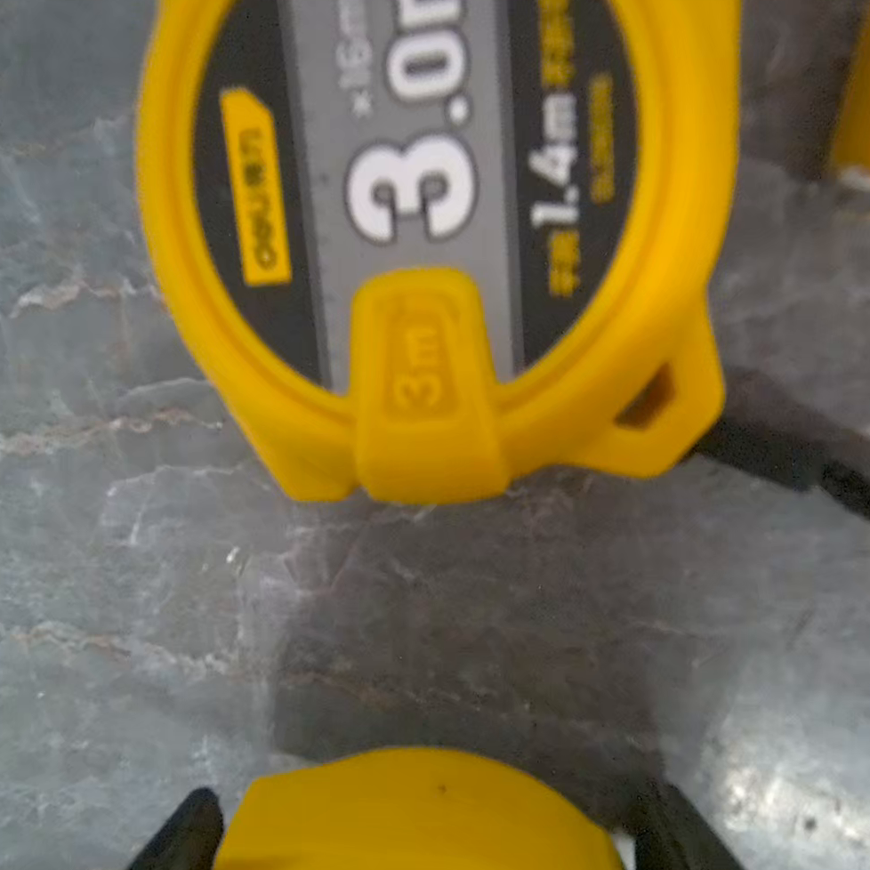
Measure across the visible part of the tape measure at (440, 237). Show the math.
Physical size ~ 5.4 cm
Endpoints: (148, 237), (720, 237)
Size in the image = 720 - 148 = 572 px
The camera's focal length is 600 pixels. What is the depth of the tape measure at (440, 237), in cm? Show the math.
Depth = focal length * physical size / size in the image = 600 * 5.4 / 572 = 5.7 cm
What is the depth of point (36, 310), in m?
0.099
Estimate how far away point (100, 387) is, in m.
0.100
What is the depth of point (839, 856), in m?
0.091
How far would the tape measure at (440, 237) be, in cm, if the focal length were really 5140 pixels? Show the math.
Depth = focal length * physical size / size in the image = 5140 * 5.4 / 572 = 48.5 cm
